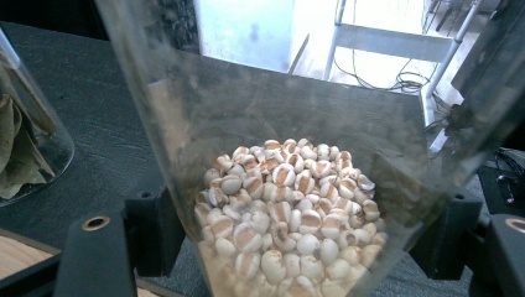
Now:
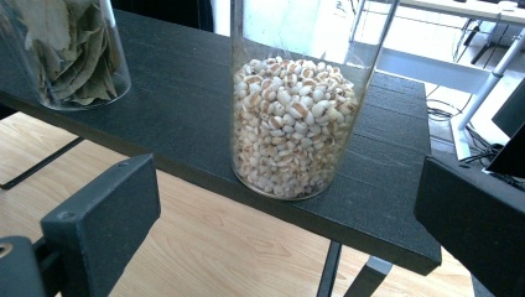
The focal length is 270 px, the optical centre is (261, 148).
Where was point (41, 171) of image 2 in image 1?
out of view
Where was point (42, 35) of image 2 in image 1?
out of view
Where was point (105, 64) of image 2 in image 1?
[28, 141]
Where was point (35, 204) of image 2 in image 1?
out of view
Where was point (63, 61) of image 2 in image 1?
out of view
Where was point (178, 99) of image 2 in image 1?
[138, 165]
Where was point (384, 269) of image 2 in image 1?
out of view
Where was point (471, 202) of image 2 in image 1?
on the gripper
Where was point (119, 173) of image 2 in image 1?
on the gripper
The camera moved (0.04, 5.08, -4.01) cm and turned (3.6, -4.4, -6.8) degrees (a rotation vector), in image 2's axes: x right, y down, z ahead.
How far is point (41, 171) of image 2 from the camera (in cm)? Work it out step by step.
Match in image 1: out of view, so can't triangulate
Estimated depth ≈ 41.5 cm
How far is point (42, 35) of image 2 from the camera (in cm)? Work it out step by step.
Match in image 1: out of view, so can't triangulate
Estimated depth ≈ 16.3 cm
